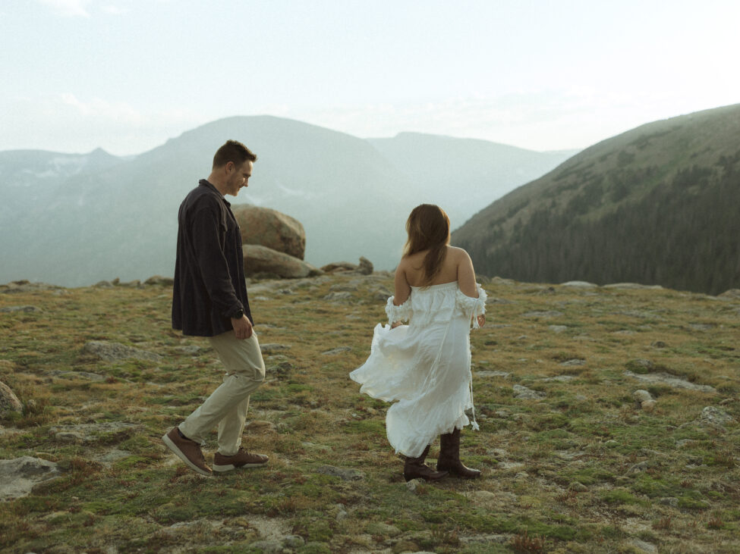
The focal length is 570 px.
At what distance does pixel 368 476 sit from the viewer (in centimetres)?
667

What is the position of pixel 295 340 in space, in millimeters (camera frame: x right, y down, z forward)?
(-2156, 1851, 16479)

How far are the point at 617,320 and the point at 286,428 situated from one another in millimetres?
16077

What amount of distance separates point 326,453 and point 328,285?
74.7 feet

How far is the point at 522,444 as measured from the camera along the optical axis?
27.2 ft

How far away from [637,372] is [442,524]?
901 centimetres

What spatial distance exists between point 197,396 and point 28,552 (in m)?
5.62

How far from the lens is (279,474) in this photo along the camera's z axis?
21.1 ft

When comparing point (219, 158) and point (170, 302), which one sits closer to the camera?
point (219, 158)

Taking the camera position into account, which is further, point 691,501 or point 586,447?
point 586,447

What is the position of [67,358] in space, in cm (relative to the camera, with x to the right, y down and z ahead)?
(-658, 178, 1240)

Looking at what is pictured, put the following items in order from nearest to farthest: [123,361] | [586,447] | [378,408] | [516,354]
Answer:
1. [586,447]
2. [378,408]
3. [123,361]
4. [516,354]

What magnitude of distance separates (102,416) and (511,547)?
21.4 ft

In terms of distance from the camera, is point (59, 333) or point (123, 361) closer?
point (123, 361)

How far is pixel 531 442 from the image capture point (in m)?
8.37

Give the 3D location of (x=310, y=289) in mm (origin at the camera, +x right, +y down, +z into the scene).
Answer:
(-3030, 625, 29083)

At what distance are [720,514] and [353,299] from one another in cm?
2044

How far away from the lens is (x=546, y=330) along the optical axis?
18902 mm

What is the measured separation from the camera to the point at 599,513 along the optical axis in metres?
5.82

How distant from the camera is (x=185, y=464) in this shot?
6701 mm

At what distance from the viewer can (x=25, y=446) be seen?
287 inches

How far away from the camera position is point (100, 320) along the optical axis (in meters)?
18.3

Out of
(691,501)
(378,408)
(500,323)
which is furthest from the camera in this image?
(500,323)
